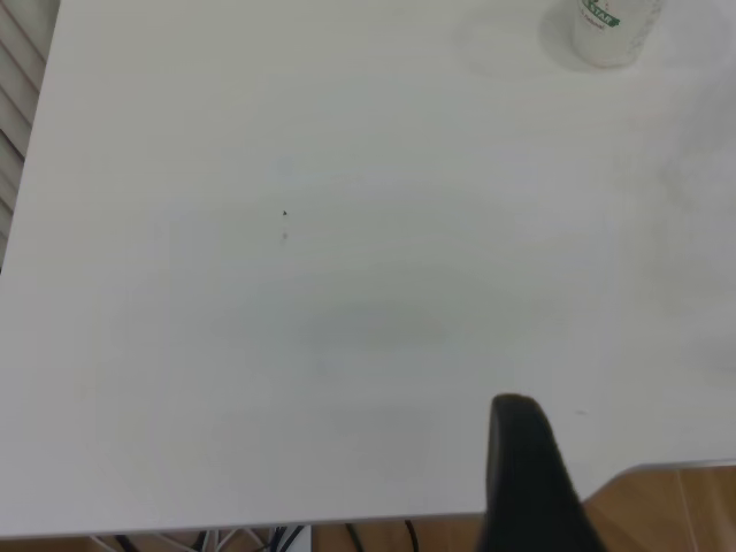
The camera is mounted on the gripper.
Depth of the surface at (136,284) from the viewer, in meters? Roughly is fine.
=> 0.54 m
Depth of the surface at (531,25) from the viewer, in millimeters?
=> 626 mm
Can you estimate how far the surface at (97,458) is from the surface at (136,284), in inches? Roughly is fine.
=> 5 in
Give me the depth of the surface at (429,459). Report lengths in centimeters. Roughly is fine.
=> 47 cm
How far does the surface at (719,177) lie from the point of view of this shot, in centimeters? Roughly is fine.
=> 55 cm
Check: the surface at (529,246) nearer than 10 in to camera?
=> No
